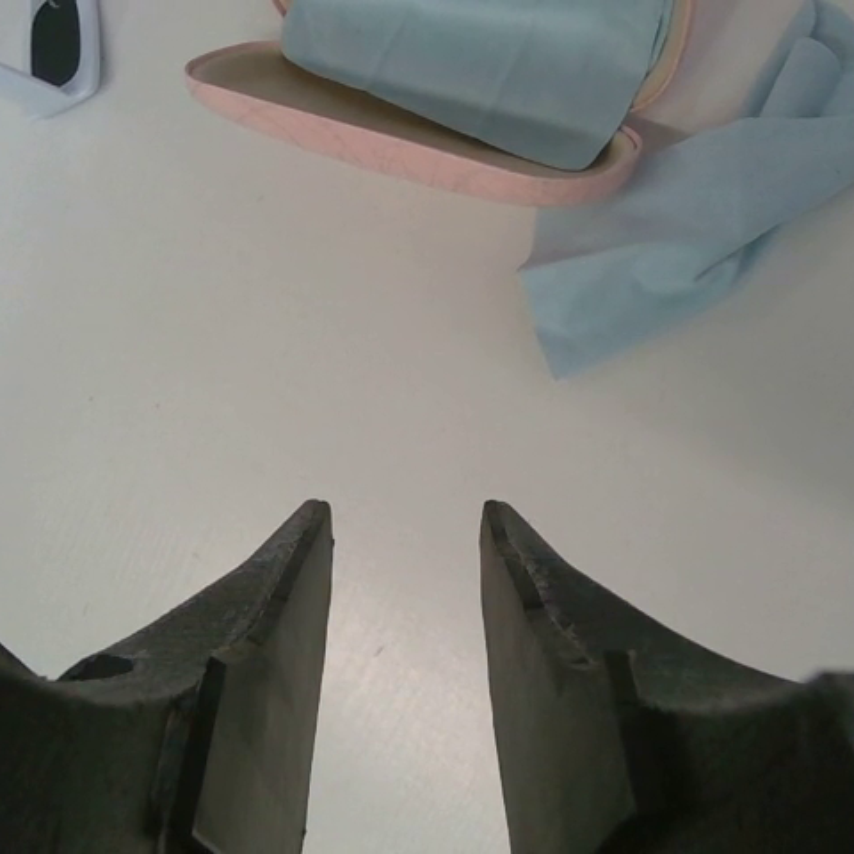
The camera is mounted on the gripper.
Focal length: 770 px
(1) Which way is the pink case at column 248, row 84 from the gripper, left or right?
Solution: left
(2) Which way is the light-blue cloth at column 641, row 257 from the gripper, left or right?
Solution: right
